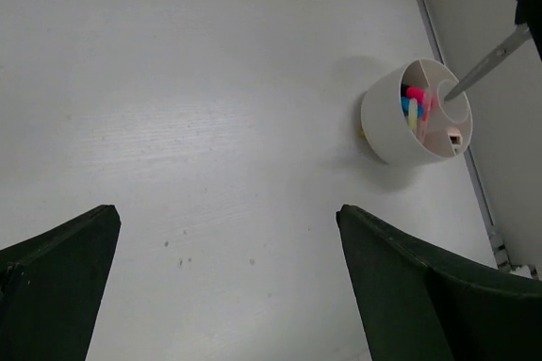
The lateral move that lines the hand up with the tub near (385, 124) is 205 millimetres to the right.
Along the tool axis, the tub near (385, 124) sits beyond the tool tip by 291 millimetres.
